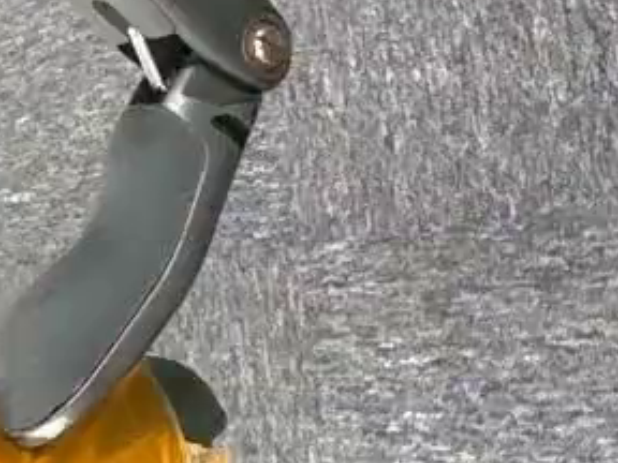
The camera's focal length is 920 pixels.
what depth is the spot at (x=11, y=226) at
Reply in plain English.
The spot at (x=11, y=226) sits 0.949 m from the camera.
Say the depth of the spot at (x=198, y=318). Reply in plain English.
The estimated depth of the spot at (x=198, y=318) from the camera is 0.796 m.
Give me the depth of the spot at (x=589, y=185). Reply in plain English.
The distance from the camera to the spot at (x=589, y=185) is 0.587 m.
